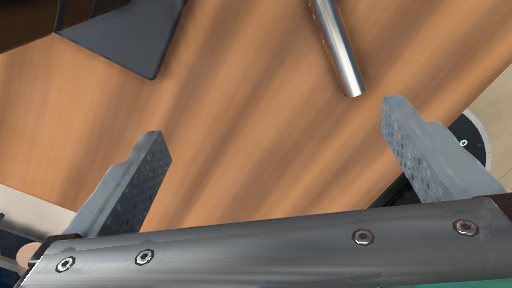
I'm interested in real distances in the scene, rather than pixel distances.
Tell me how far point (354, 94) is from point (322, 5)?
0.063m

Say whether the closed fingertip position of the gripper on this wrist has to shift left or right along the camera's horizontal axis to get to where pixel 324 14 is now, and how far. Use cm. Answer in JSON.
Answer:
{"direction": "right", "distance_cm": 3.5}

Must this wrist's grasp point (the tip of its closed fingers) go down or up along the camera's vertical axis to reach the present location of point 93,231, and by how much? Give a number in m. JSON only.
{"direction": "down", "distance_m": 0.036}

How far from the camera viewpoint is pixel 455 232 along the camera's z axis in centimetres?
6.6

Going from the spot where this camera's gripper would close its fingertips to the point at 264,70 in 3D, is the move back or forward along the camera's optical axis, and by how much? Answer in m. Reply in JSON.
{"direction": "forward", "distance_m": 0.066}

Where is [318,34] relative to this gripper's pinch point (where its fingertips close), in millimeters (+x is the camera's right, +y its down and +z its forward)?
(35, -67, 52)

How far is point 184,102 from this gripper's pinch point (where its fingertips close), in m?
0.106

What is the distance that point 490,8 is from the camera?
0.204 metres

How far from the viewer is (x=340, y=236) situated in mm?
70

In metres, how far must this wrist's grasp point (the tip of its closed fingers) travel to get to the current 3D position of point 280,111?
0.085

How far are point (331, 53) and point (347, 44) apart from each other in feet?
0.037

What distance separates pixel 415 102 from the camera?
9.41 inches

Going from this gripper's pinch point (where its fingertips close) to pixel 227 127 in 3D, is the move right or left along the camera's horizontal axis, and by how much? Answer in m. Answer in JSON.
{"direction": "left", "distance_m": 0.030}

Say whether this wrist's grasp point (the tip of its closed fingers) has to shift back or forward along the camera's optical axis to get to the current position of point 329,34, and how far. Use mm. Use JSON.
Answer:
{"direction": "forward", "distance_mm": 37}

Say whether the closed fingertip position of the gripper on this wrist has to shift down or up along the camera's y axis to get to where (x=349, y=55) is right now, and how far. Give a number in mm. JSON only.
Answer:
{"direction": "up", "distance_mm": 51}

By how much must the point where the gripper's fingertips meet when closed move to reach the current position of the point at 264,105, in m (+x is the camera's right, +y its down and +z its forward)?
(0.000, -0.023, 0.080)

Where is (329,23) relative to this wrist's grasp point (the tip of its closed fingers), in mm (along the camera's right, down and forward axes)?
(39, -68, 33)

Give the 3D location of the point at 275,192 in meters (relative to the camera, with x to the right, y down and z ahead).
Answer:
(0.018, 0.044, 0.289)

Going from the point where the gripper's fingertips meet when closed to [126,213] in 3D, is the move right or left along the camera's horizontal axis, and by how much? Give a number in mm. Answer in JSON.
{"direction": "left", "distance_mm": 57}
